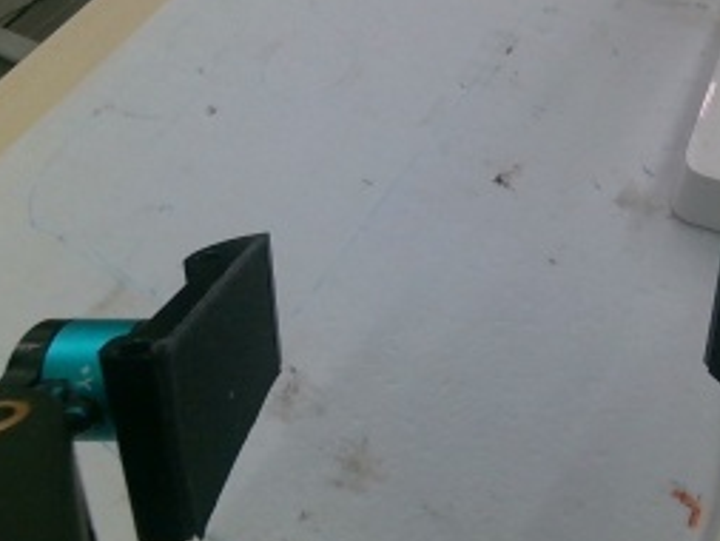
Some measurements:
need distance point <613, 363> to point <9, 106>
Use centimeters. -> ~36.5 cm.
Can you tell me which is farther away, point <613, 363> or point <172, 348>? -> Point <613, 363>.
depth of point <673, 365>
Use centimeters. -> ~19.5 cm.
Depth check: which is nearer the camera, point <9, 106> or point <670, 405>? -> Point <670, 405>.
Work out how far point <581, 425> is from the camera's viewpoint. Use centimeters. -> ~19.5 cm.
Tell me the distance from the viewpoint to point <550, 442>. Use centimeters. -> ~19.5 cm.
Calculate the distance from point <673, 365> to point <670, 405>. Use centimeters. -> ~1.4 cm.
